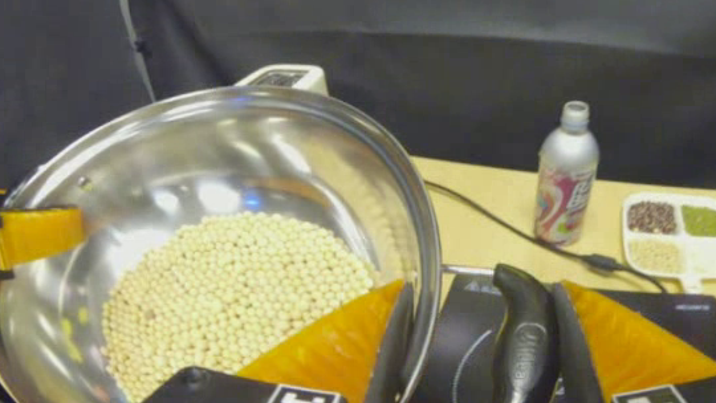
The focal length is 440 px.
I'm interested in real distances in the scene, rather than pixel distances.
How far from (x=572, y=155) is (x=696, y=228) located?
23.6cm

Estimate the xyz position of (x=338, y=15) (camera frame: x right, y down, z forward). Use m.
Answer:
(-0.048, -0.359, 0.679)

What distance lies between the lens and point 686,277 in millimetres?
375

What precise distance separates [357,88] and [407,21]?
6.85 inches

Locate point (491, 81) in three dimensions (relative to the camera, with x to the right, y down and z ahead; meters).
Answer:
(0.215, -0.221, 0.646)

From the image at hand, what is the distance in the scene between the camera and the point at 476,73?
0.648 metres

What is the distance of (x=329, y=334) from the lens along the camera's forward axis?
0.114 m

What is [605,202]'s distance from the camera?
525mm

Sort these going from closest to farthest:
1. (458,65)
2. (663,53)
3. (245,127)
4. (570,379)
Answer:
(570,379) → (245,127) → (663,53) → (458,65)

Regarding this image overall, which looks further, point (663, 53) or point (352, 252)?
point (663, 53)

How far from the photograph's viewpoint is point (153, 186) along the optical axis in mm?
270

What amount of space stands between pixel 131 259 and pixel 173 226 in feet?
0.139

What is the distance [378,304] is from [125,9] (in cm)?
95.2

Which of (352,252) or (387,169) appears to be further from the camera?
(352,252)

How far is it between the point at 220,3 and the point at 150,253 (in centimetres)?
70.3

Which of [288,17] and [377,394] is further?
[288,17]

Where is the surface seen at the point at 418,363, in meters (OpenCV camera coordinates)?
(0.014, 0.055, 0.119)

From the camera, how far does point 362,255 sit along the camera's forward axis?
218mm

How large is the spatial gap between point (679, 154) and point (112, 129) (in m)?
0.790

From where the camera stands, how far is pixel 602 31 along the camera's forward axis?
51.3cm

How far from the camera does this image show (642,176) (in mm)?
640

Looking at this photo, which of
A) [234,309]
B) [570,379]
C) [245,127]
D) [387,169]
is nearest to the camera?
[570,379]

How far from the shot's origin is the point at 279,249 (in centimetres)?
23.9
